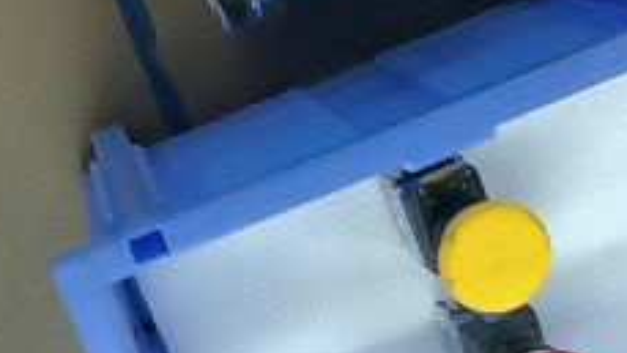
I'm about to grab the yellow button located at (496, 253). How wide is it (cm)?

Approximately 3.9 cm.

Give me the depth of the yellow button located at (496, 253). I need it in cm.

The yellow button located at (496, 253) sits about 42.3 cm away.

